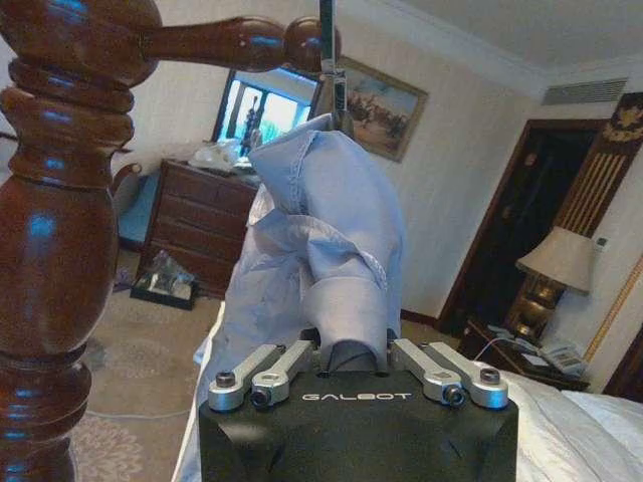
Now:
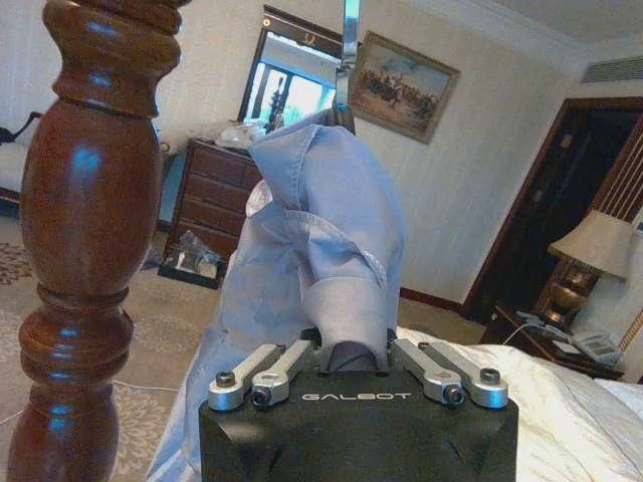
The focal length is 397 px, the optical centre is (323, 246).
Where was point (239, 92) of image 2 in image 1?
[213, 112]
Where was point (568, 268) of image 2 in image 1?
[535, 283]
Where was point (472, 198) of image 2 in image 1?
[444, 214]
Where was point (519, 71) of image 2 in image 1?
[485, 93]
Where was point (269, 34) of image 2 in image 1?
hidden
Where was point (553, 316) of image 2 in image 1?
[522, 330]
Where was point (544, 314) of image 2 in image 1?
[513, 328]
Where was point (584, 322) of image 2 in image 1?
[551, 335]
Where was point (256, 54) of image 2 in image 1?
[230, 73]
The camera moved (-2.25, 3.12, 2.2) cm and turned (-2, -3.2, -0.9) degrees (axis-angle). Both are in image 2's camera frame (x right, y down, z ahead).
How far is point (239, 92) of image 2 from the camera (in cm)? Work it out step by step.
Same point in image 1: (213, 112)
Lens distortion: small
Corrected for the turn = (213, 112) rotated by (2, 3.2, 0.9) degrees = (238, 97)
Parallax in y = 97 - 92 = 5 px, too small to triangulate
Estimated depth ≈ 301.2 cm
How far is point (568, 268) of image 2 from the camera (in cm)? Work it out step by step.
Same point in image 1: (535, 283)
Lens distortion: small
Corrected for the turn = (535, 283) rotated by (2, 3.2, 0.9) degrees = (563, 274)
Parallax in y = 274 - 268 = 6 px, too small to triangulate
Estimated depth ≈ 249.7 cm
